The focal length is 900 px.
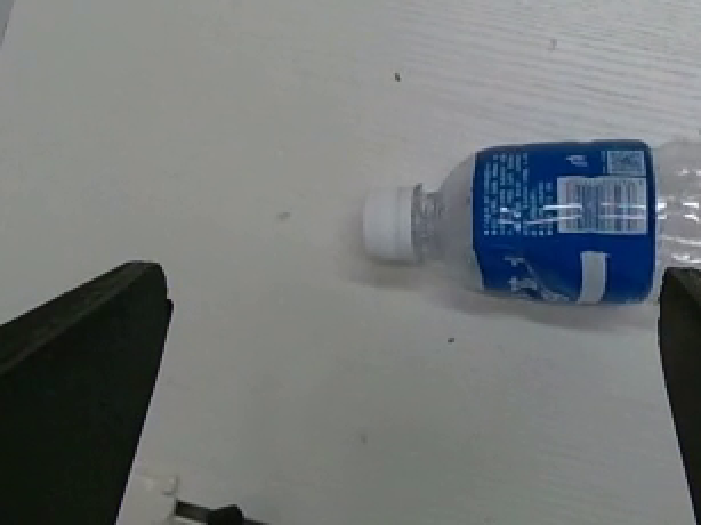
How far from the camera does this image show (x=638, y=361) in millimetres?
383

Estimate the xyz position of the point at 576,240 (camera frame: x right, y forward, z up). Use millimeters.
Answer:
(85, 329, 8)

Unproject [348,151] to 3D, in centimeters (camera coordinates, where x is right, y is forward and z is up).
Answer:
(0.0, 40.7, 5.0)

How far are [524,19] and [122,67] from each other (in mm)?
189

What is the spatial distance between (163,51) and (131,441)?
0.313 m

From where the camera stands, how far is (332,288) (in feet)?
1.337

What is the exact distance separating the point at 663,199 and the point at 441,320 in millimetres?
111

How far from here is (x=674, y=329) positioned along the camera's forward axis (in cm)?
13.7

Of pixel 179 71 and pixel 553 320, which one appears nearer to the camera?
pixel 553 320

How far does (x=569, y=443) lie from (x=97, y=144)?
0.255 metres

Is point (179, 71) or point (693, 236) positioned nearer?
point (693, 236)

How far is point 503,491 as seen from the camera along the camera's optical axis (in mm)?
392

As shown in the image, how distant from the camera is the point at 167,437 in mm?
420

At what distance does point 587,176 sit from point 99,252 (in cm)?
22.9

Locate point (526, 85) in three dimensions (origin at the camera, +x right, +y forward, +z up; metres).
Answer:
(0.079, 0.393, 0.079)

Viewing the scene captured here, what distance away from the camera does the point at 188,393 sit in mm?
419

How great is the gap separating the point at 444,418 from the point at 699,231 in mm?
138

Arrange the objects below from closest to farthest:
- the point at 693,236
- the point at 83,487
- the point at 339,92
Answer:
the point at 83,487
the point at 693,236
the point at 339,92

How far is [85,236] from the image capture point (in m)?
0.429

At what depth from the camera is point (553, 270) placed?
335 mm

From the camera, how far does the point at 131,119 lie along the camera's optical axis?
0.426 metres

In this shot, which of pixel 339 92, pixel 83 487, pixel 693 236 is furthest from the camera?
pixel 339 92
